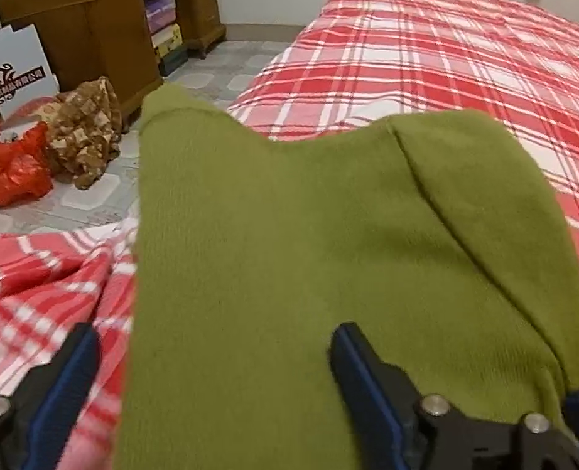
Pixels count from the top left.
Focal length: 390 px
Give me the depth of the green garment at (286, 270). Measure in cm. 13.7 centimeters.
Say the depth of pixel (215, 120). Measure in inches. 7.8 inches.
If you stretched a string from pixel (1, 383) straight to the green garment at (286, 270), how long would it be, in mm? 134 millimeters.
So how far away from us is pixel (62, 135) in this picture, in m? 1.084 meters.
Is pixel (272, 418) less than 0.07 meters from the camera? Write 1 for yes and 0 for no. 0
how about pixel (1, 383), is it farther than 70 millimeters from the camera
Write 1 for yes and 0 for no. 1
